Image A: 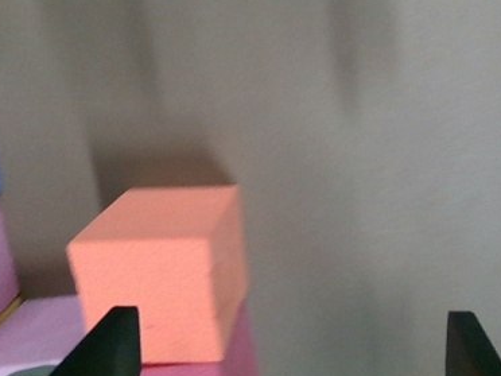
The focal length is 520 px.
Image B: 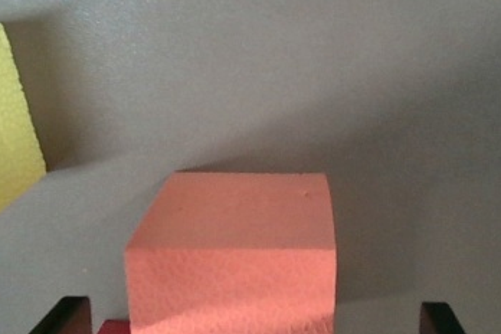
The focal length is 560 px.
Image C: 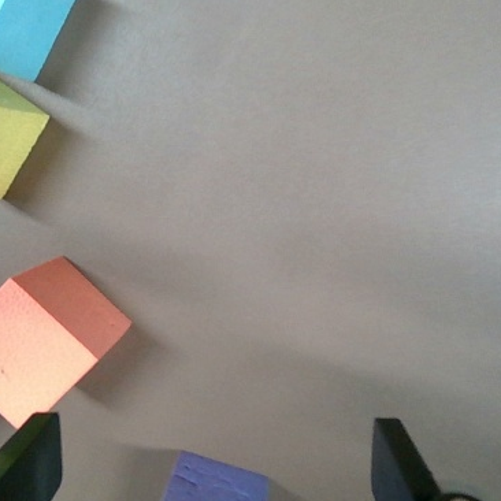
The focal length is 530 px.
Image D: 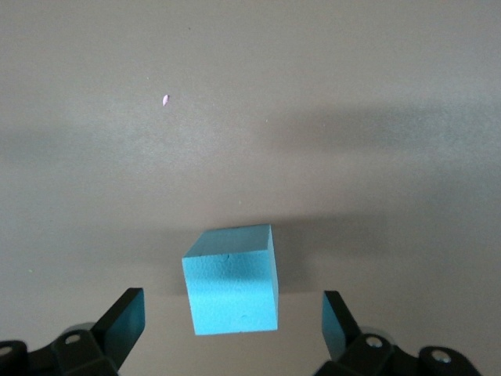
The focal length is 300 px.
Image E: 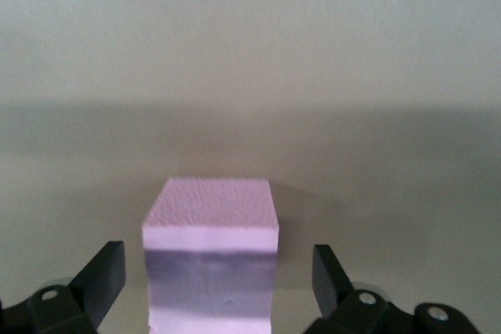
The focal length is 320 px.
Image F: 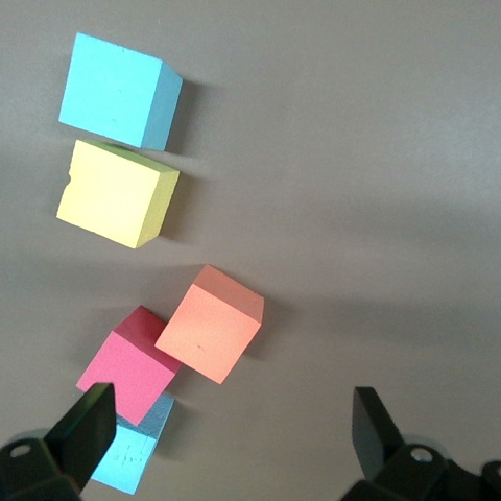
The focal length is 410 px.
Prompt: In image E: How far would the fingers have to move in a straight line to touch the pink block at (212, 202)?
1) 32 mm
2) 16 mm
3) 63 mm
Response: 1

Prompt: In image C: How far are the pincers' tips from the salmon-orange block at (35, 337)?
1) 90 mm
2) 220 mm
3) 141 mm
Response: 3

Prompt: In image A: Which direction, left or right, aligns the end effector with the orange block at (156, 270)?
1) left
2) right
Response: 1

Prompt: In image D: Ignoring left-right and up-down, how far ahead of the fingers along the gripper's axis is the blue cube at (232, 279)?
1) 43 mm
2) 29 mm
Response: 1

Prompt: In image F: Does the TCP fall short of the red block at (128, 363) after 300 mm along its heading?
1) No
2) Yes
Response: 1

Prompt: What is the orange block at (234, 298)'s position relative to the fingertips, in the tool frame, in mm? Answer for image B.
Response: Left by 6 mm, then up by 11 mm, then back by 4 mm

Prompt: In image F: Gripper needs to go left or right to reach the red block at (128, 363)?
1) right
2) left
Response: 2

